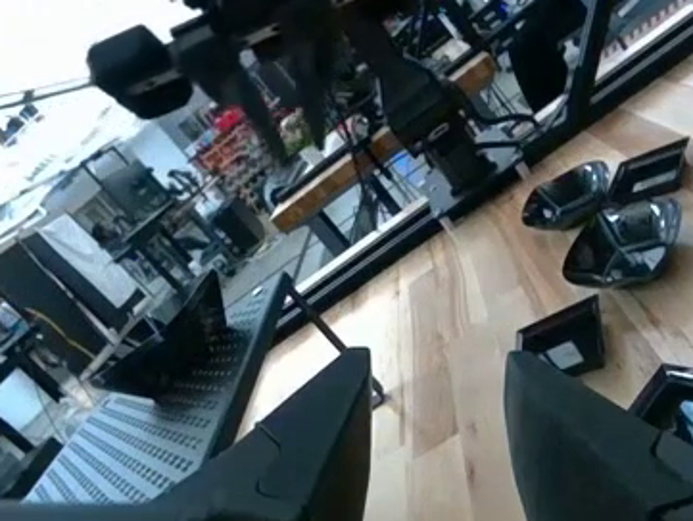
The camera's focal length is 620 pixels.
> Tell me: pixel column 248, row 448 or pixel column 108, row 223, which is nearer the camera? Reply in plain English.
Pixel column 248, row 448, I think.
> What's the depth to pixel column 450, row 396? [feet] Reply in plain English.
1.5 ft or so.
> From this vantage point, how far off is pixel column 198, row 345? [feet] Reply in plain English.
Approximately 1.4 ft.
